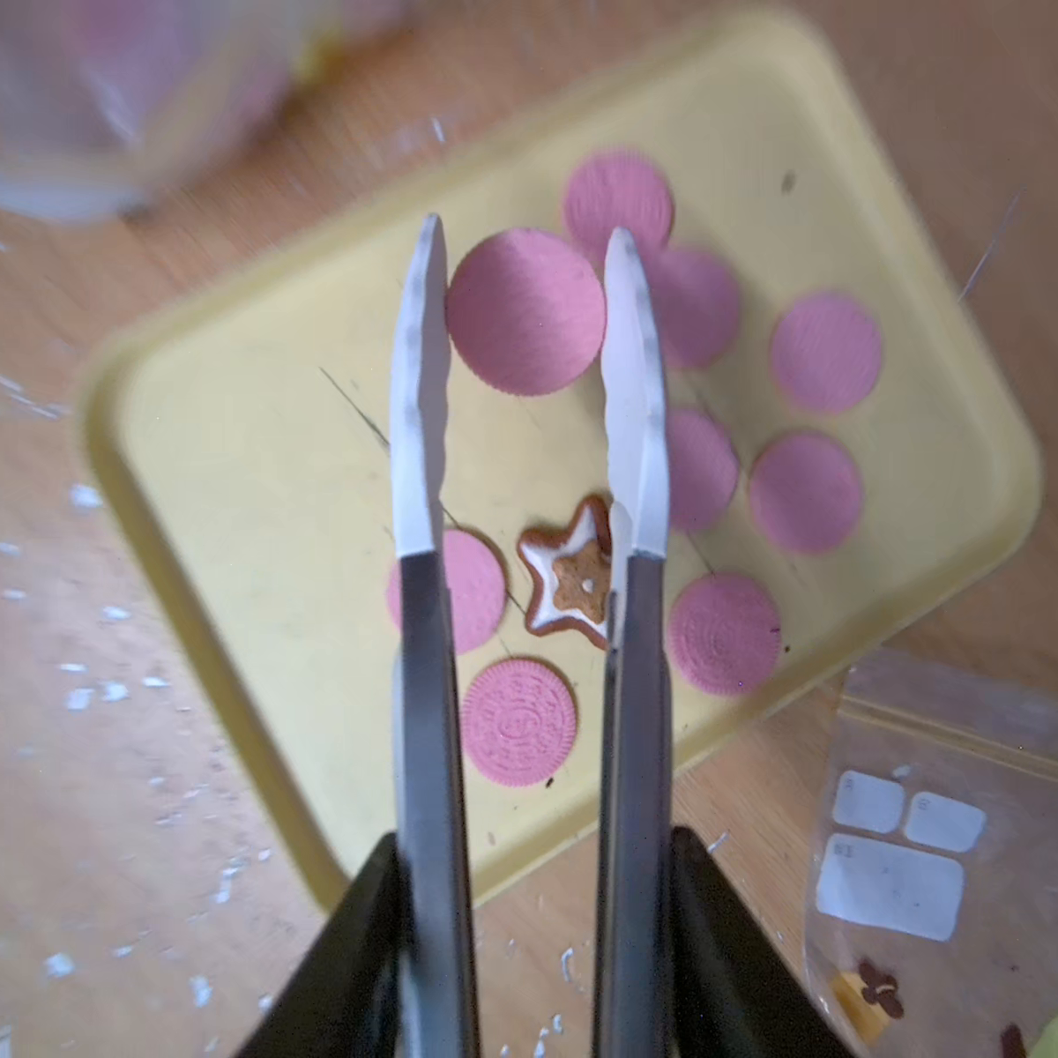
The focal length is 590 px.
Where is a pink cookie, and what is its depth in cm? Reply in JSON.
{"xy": [555, 332], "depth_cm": 12.5}
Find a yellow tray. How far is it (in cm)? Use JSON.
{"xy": [239, 398], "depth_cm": 21.7}
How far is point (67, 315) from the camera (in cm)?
21.6
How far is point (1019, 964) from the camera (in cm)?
22.5
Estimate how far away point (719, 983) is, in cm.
6.7
